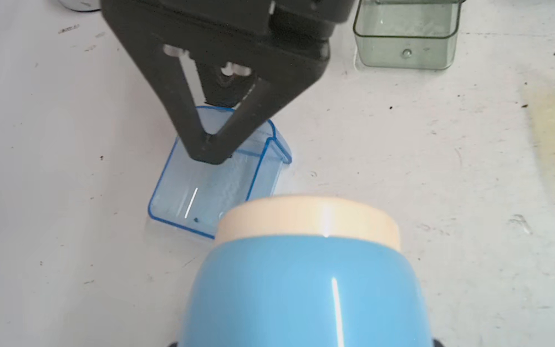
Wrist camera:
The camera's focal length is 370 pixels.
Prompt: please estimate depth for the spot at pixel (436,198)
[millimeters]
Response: 167 mm.

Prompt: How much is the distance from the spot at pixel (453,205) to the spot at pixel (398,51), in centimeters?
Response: 7.8 cm.

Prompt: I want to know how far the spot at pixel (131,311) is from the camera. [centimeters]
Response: 19.4 cm.

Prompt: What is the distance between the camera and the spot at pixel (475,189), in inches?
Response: 6.4 in.

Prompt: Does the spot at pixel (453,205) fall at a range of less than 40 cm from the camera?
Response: Yes.

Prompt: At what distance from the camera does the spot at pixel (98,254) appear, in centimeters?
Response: 21.3 cm.

